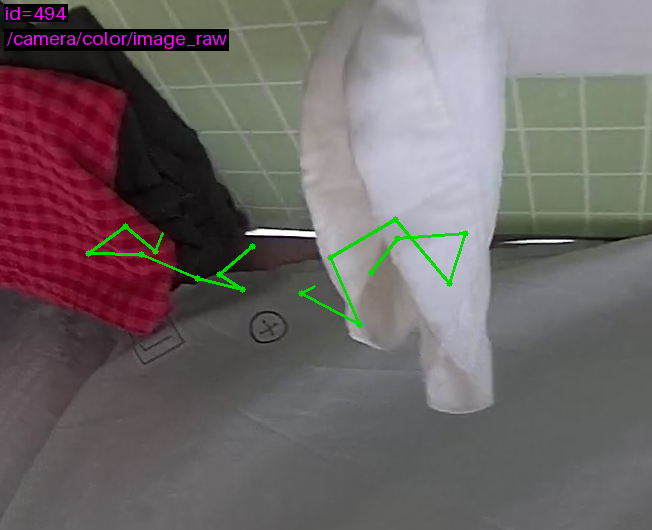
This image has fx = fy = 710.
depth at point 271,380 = 47.3 cm
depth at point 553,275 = 45.5 cm
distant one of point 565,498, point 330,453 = Point 330,453
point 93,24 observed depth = 39.6 cm
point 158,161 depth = 47.5 cm
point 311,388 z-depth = 46.2 cm
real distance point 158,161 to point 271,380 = 16.5 cm
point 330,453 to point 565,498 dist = 14.4 cm
